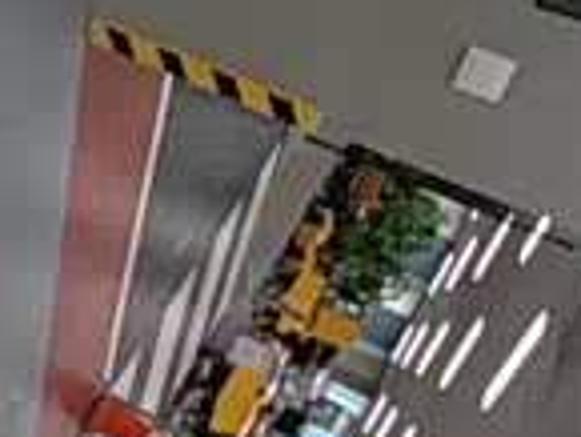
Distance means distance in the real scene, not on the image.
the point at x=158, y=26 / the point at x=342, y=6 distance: 22.7in
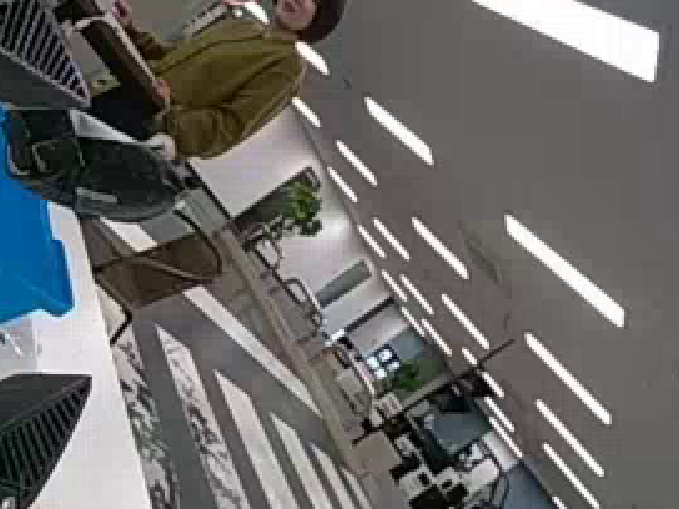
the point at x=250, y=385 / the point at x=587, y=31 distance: 137.6in
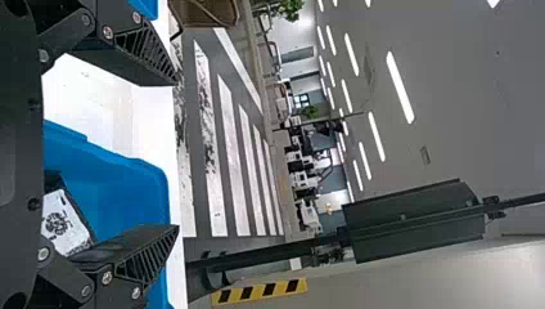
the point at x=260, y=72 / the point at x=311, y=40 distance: 59.6in
